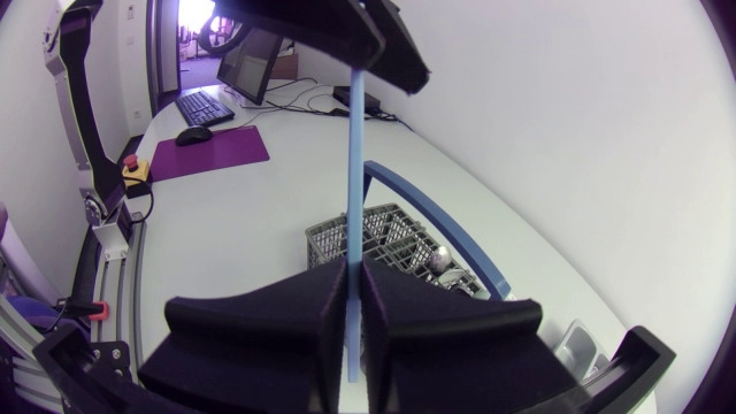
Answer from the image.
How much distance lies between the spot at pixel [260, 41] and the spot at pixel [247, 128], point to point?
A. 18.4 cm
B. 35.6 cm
B
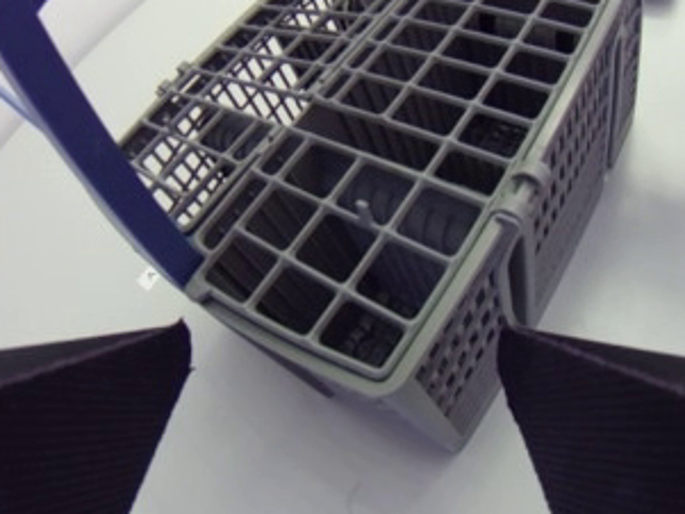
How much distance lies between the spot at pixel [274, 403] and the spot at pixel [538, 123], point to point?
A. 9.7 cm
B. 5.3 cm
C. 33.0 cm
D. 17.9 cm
D
